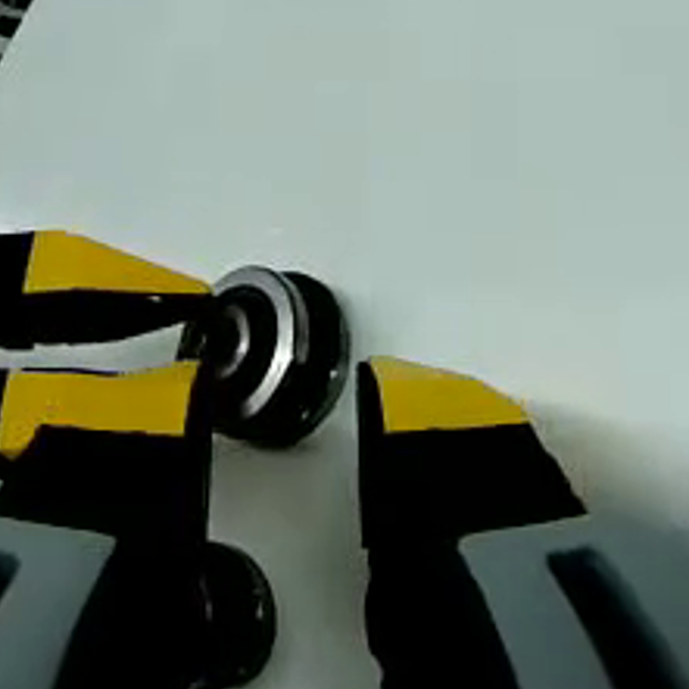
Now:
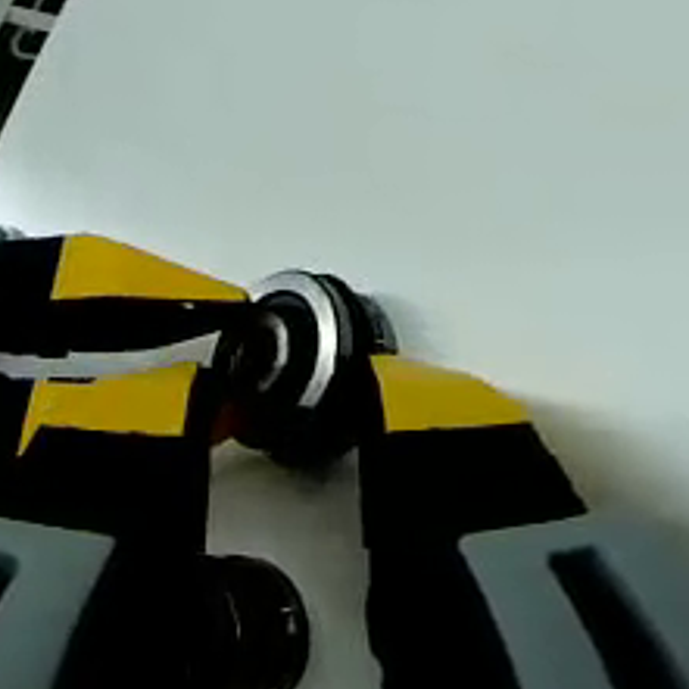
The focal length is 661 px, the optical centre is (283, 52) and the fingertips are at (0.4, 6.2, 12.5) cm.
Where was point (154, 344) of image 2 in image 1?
[122, 335]
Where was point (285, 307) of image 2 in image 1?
[246, 300]
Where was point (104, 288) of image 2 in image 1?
[74, 281]
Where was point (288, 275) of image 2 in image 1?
[249, 271]
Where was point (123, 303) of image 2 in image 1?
[92, 296]
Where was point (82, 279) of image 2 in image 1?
[52, 272]
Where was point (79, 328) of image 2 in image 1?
[49, 321]
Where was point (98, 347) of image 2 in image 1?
[65, 339]
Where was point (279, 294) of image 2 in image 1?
[240, 289]
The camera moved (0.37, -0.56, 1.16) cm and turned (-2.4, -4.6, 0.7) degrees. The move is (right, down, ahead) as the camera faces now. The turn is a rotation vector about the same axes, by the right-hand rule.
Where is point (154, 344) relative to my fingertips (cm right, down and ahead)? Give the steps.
Same point in image 1: (122, 335)
Lens distortion: large, but it mostly cancels out here
With the camera's turn undone = (122, 335) rotated by (2.4, 4.6, -0.7) degrees = (183, 300)
Disparity in y = 300 - 344 = -44 px
Pixels from centre = 300 - 52 = 248 px
Depth = (focal length * move down - pixels from centre * move ahead) / disparity = (661 * (-0.56) - 248 * 1.16) / (-44) = (-370.16 - 287.68) / (-44) = -657.84 / (-44) = 15.0 cm
Right of the camera ≈ -3.2 cm
Down from the camera ≈ 7.2 cm
From the fingertips = (right, down, depth) - fingertips = (-3.2, 7.2, 15.0) - (0.4, 6.2, 12.5) = (-3.6, 1.0, 2.5) cm
Between the fingers? no
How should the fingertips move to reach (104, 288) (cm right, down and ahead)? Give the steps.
Same point in image 1: (74, 281)
Lens distortion: large, but it mostly cancels out here
With the camera's turn undone = (74, 281) rotated by (2.4, 4.6, -0.7) degrees = (136, 248)
Disparity in y = 248 - 288 = -40 px
Pixels from centre = 248 - 52 = 196 px
Depth = (focal length * move down - pixels from centre * move ahead) / disparity = (661 * (-0.56) - 196 * 1.16) / (-40) = (-370.16 - 227.36) / (-40) = -597.52 / (-40) = 14.9 cm
Right of the camera ≈ -4.3 cm
Down from the camera ≈ 5.7 cm
From the fingertips = (right, down, depth) - fingertips = (-4.3, 5.7, 14.9) - (0.4, 6.2, 12.5) = (-4.7, -0.5, 2.4) cm
Between the fingers? no
